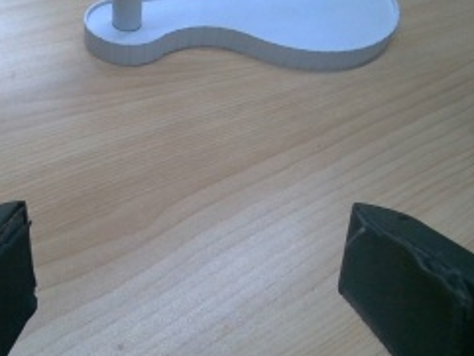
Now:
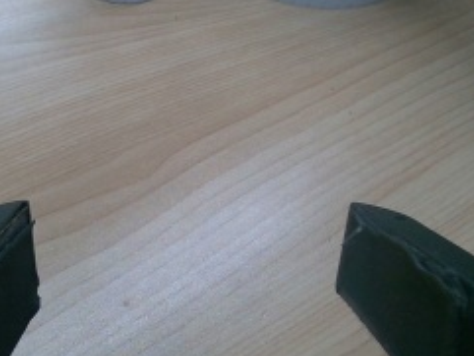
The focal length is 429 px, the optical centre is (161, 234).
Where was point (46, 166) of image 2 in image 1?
[51, 216]
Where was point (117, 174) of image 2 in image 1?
[116, 224]
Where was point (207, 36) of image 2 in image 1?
[204, 96]
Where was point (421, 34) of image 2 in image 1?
[404, 95]
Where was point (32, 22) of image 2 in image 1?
[44, 82]
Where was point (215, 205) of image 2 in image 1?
[206, 255]
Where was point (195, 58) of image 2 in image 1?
[192, 116]
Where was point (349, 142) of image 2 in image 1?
[333, 196]
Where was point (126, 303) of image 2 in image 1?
[121, 347]
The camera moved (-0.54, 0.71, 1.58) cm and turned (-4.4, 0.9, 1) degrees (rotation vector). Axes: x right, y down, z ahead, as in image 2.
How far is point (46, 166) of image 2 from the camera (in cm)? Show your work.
In image 1: (51, 216)
Lens distortion: small
Without the rotation = (51, 216) rotated by (4.4, -0.9, -1) degrees = (43, 185)
Shift in y = 185 − 166 = 19 px
Pixels from centre = 185 − 234 = -49 px
Depth = (focal length × move down − pixels from centre × move ahead) / shift = (429 × 0.71 − (-49) × 1.58) / 19 = (304.59 − (-77.42)) / 19 = 382.01 / 19 = 20.1 cm
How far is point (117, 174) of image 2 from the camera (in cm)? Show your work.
In image 1: (116, 224)
Lens distortion: small
Without the rotation = (116, 224) rotated by (4.4, -0.9, -1) degrees = (108, 192)
Shift in y = 192 − 174 = 18 px
Pixels from centre = 192 − 234 = -42 px
Depth = (focal length × move down − pixels from centre × move ahead) / shift = (429 × 0.71 − (-42) × 1.58) / 18 = (304.59 − (-66.36)) / 18 = 370.95 / 18 = 20.6 cm
